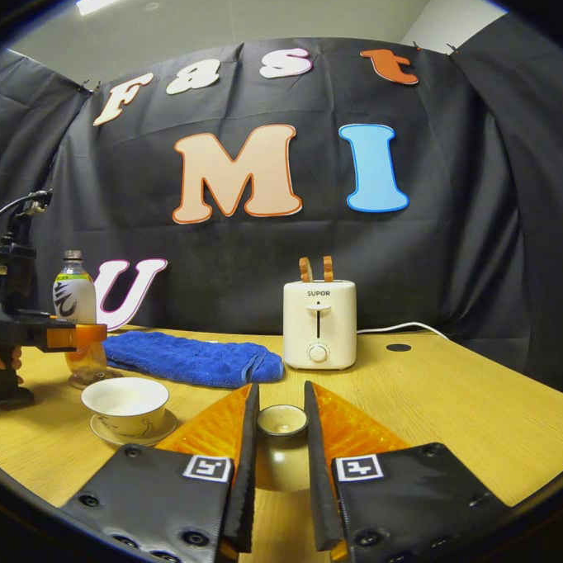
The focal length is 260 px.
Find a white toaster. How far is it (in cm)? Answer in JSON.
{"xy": [319, 326], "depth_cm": 42.5}
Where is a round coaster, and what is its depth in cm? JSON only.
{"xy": [103, 432], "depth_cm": 16.7}
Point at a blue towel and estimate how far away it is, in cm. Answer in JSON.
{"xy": [180, 359], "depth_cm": 40.6}
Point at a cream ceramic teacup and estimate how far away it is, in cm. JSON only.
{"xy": [125, 400], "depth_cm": 20.9}
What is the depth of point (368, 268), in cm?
65.8
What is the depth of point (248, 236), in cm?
72.3
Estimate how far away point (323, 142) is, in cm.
66.2
